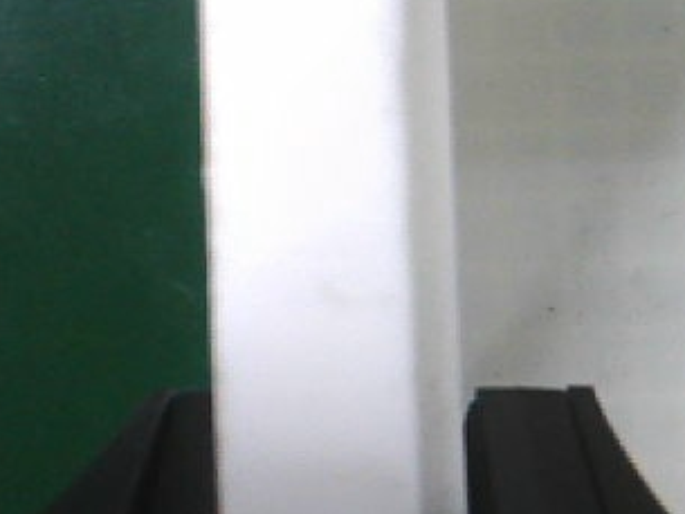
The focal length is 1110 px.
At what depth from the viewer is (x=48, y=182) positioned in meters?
0.307

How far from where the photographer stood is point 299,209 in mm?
87

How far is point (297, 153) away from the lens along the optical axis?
8.7cm

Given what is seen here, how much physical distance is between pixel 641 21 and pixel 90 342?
0.574ft

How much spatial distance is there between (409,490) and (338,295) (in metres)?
0.016

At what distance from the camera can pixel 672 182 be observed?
30.0cm

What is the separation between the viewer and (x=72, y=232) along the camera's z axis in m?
0.307

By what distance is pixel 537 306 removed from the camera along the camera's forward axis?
29.7 centimetres

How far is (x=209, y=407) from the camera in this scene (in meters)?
0.105

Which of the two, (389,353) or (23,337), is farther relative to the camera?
(23,337)

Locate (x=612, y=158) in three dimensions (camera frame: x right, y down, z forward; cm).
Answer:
(7.3, -2.7, 30.1)

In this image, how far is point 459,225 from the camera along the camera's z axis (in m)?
0.297

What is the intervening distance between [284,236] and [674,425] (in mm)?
233

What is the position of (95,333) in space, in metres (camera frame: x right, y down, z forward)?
(-0.068, 0.021, 0.309)

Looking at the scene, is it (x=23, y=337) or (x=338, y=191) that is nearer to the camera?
(x=338, y=191)

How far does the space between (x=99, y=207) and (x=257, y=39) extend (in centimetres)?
22.6

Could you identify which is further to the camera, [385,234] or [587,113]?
[587,113]

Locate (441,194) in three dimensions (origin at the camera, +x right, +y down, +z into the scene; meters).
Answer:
(0.008, -0.005, 0.093)

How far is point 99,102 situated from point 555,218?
128 mm

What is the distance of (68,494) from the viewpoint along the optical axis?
95mm
